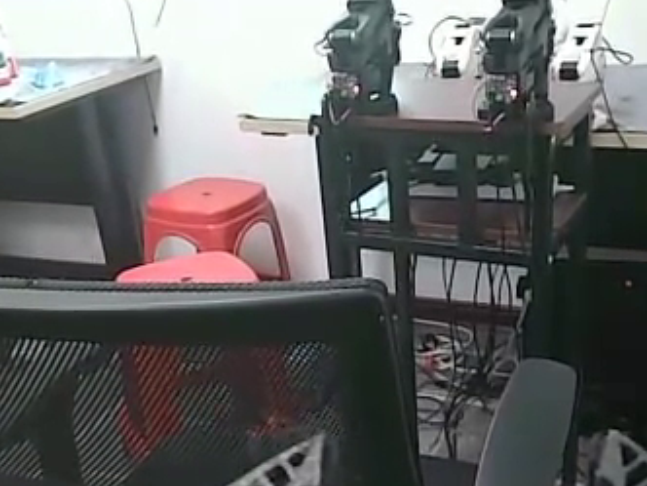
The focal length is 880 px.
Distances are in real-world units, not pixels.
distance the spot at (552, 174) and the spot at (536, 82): 4.8 inches.
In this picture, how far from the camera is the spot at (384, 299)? 18.3 inches.
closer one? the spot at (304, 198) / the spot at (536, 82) The spot at (536, 82).
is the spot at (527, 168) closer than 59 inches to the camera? Yep.
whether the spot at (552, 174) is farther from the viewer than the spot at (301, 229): Nope.
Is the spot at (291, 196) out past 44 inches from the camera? Yep.
